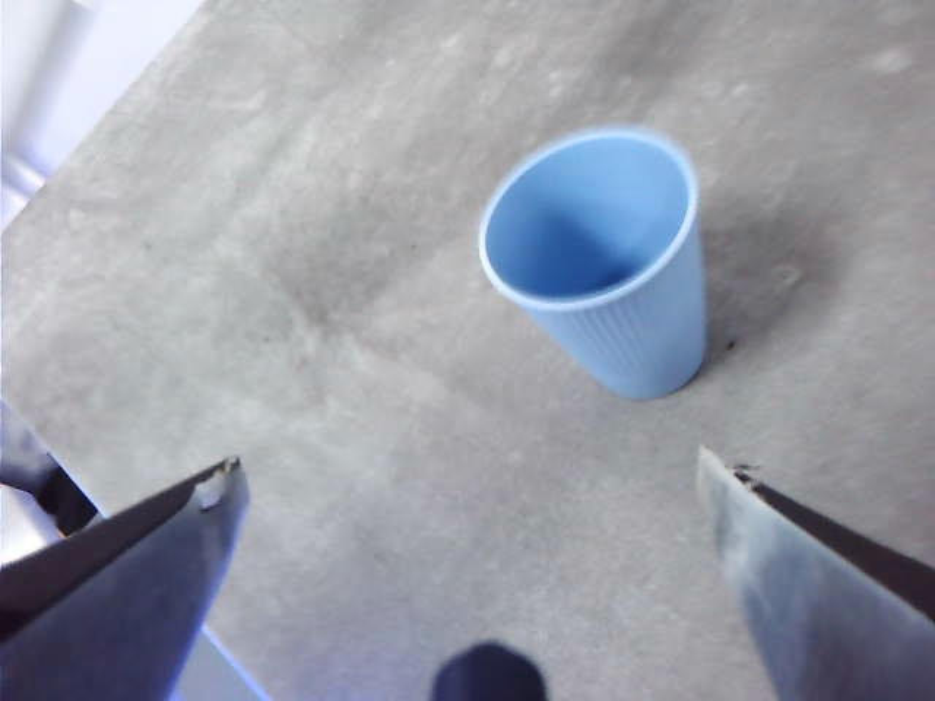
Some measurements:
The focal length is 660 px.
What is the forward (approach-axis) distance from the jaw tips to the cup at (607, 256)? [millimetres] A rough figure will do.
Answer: 195
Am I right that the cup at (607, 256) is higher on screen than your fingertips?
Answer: yes
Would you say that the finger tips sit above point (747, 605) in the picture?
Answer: yes
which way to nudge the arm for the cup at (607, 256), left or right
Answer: right
